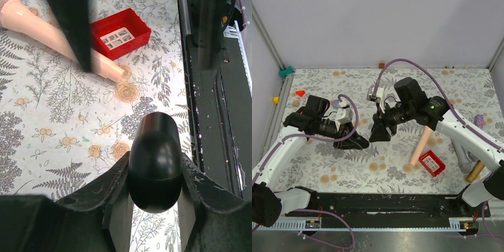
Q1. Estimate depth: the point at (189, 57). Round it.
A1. 46 cm

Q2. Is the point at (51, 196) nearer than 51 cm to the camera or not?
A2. yes

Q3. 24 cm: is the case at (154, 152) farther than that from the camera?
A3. no

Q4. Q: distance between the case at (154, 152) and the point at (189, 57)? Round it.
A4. 41 cm

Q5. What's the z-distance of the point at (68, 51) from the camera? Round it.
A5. 40 cm

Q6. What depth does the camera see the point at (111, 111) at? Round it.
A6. 40 cm

